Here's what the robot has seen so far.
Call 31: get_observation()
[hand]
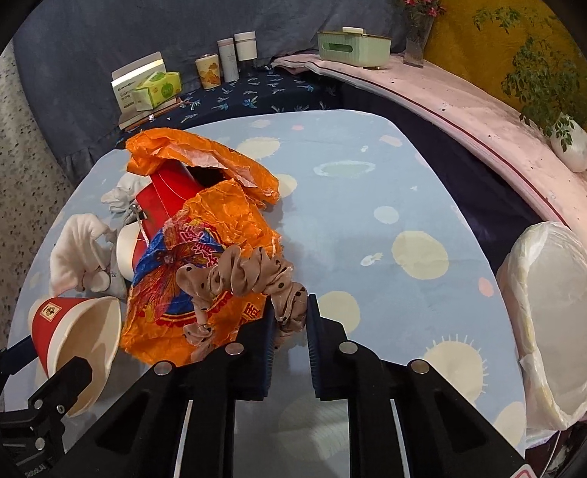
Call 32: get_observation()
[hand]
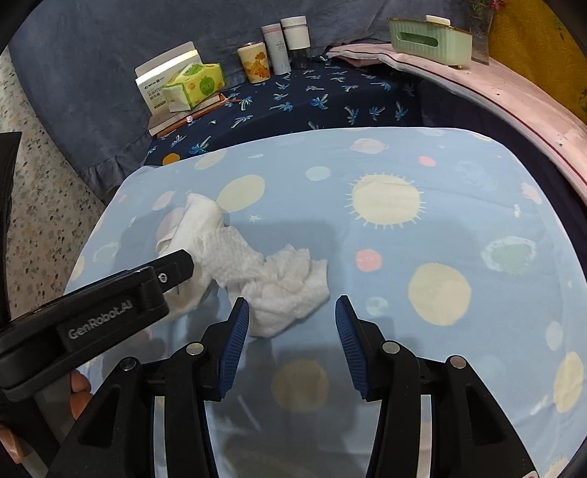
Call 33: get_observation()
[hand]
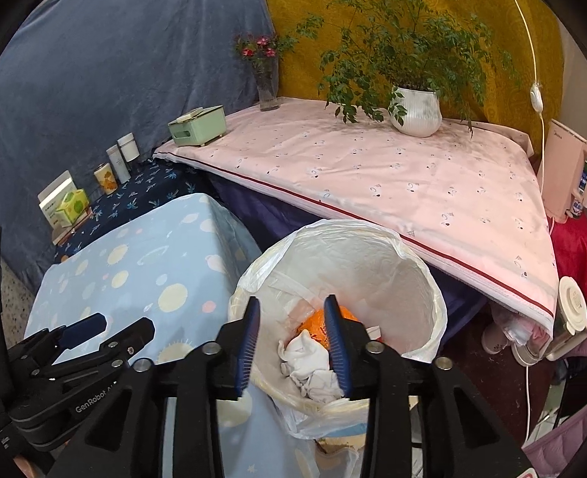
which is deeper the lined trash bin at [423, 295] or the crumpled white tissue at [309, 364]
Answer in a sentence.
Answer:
Comparing the crumpled white tissue at [309, 364] and the lined trash bin at [423, 295], the more distant object is the crumpled white tissue.
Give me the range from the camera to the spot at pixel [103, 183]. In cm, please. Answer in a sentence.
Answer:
In this image, the depth of the spot at pixel [103, 183] is roughly 78.3 centimetres.
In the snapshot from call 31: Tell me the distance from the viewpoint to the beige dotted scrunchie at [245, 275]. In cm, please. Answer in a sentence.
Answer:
The beige dotted scrunchie at [245, 275] appears at a camera distance of 10.9 centimetres.
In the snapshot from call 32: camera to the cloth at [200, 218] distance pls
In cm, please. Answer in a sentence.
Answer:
The estimated depth of the cloth at [200, 218] from the camera is 15.9 centimetres.
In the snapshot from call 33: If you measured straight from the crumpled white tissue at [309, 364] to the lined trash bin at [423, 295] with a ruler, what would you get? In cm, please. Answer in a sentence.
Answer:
The Euclidean distance from the crumpled white tissue at [309, 364] to the lined trash bin at [423, 295] measures 21.2 centimetres.
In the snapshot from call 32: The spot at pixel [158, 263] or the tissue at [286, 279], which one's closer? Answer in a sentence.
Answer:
Looking at the tissue at [286, 279] and the spot at pixel [158, 263], the camera sits closer to the spot at pixel [158, 263].
